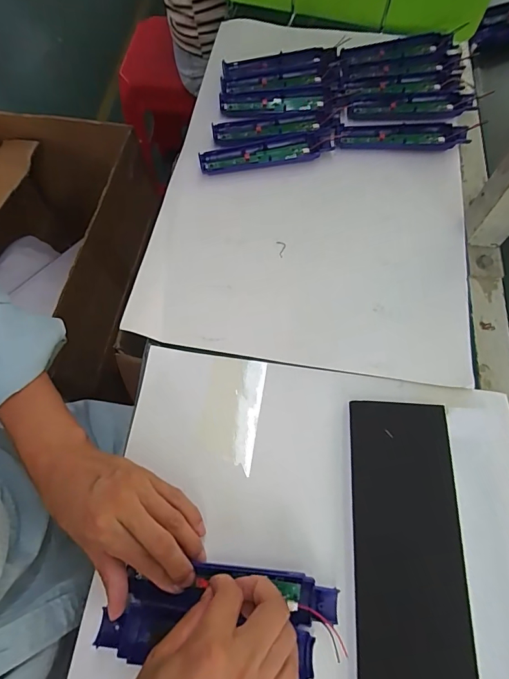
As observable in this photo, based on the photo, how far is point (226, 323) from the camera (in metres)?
0.425

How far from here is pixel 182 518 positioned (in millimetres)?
327

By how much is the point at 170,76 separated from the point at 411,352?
0.973 metres

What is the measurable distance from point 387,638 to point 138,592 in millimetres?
269

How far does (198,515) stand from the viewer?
0.340 m

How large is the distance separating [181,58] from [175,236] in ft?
2.371

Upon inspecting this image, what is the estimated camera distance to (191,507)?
0.338 meters

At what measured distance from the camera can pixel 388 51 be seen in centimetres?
60.0

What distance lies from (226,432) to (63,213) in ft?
3.557

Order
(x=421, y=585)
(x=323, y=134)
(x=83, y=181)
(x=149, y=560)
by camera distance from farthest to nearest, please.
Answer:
1. (x=83, y=181)
2. (x=323, y=134)
3. (x=421, y=585)
4. (x=149, y=560)

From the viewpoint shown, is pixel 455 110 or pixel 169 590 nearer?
pixel 169 590

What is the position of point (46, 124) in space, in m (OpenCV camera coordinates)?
(-0.475, -0.493, 0.899)

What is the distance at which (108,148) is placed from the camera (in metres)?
0.960

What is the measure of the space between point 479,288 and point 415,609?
360mm

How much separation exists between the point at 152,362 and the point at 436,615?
0.395 m

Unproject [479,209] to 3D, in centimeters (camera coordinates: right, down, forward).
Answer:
(25.6, -14.8, 44.8)

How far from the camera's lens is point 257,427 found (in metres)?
0.388

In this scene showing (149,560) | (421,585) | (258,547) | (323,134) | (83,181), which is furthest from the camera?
(83,181)

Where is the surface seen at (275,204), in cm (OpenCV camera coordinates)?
(2.6, -16.7, 48.6)

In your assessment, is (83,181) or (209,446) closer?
(209,446)

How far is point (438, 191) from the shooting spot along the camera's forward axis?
0.487 m

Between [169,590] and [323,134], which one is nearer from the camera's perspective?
[169,590]

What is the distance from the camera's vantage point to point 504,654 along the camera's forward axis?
31.9 centimetres
